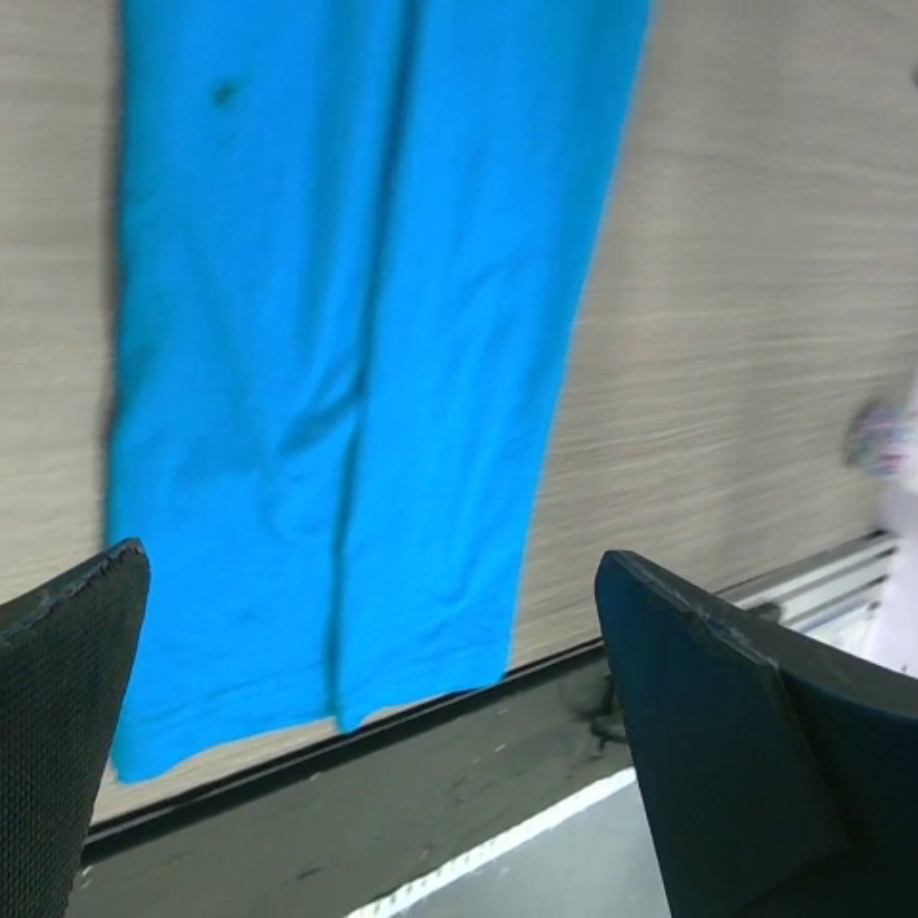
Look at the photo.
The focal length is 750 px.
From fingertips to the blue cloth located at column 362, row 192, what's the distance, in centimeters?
About 16.9cm

